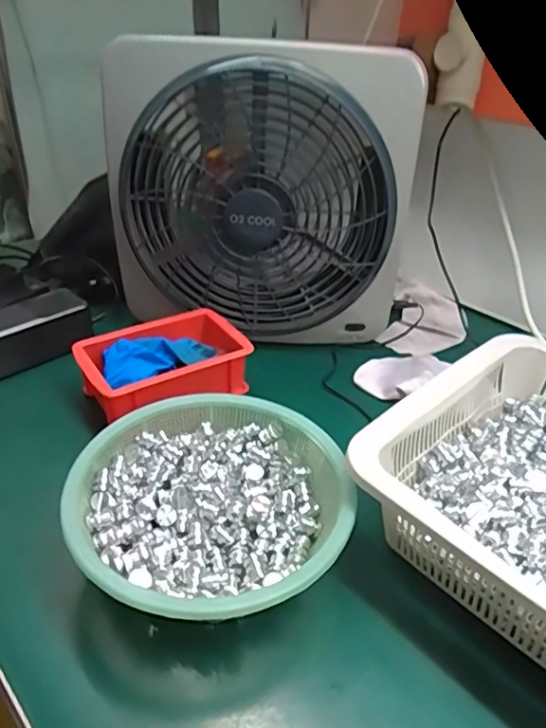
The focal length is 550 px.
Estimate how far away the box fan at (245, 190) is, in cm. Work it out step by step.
Opposite edges: (106, 159), (417, 159)
Physical size ≈ 31.4 cm
Apparent size = 417 - 106 = 311 px
Depth = focal length × physical size / apparent size = 550 × 31.4 / 311 = 55.5 cm
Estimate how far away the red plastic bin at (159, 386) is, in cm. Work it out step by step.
Opposite edges: (82, 381), (252, 344)
Physical size ≈ 16.5 cm
Apparent size = √((252 - 82)² + (381 - 344)²) = 174 px
Depth = focal length × physical size / apparent size = 550 × 16.5 / 174 = 52.2 cm
